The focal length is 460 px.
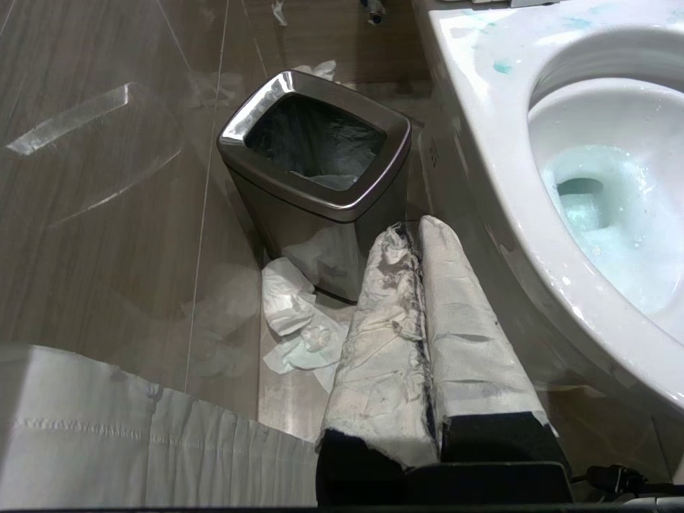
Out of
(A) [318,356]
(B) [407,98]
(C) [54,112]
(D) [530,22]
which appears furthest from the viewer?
(B) [407,98]

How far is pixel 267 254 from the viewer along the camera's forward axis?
35.10 inches

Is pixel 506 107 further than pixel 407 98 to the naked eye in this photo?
No

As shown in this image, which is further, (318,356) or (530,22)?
(318,356)

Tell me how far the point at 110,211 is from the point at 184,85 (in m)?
0.264

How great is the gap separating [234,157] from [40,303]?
350 mm

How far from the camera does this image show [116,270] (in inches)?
16.13

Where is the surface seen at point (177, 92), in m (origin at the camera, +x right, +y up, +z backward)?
(-0.198, 0.197, -0.575)

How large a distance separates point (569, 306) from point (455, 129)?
0.227 metres

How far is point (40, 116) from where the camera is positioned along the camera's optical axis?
0.342 meters

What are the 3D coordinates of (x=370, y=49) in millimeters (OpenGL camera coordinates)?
(62, 450, -1021)

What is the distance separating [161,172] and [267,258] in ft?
1.283

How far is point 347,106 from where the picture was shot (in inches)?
26.22

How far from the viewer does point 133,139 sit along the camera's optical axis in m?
0.460

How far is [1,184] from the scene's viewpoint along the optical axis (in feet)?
1.005

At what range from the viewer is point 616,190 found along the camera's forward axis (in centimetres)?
61.7

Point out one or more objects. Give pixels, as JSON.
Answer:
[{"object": "water", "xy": [596, 206]}]

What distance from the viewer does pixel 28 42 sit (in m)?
0.337
